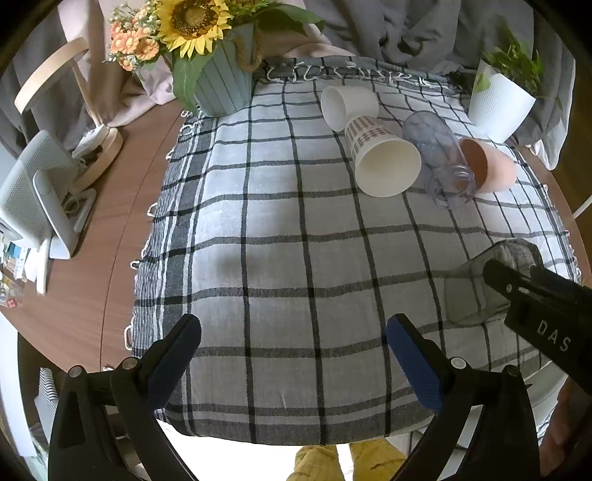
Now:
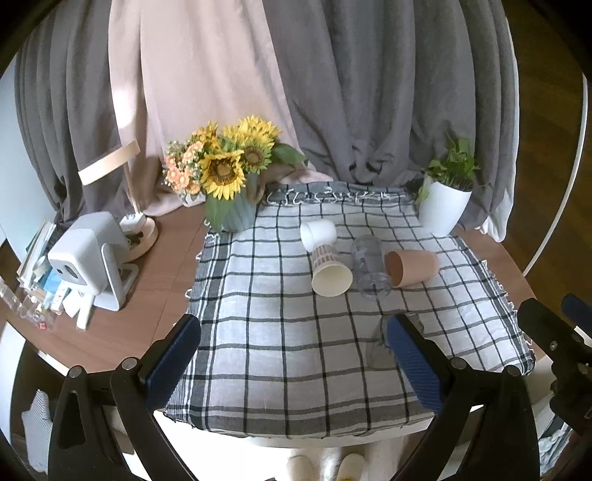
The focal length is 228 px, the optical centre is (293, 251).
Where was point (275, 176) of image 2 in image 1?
[277, 48]
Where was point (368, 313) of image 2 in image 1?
[441, 229]
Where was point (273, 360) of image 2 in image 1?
[293, 316]
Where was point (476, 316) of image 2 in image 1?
[548, 253]
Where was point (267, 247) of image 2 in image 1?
[271, 127]
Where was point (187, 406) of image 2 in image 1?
hidden
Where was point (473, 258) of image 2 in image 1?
[534, 178]
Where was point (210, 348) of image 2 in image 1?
[183, 299]
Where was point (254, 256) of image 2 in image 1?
[250, 140]
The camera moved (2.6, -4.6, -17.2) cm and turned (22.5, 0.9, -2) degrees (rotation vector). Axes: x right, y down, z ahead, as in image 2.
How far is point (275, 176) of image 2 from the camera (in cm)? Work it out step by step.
Match in image 1: (277, 48)
Lens distortion: too large to triangulate
Estimated depth ≈ 65.3 cm
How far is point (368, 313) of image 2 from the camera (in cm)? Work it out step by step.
Match in image 1: (441, 229)
Lens distortion: too large to triangulate
Estimated depth ≈ 38.0 cm
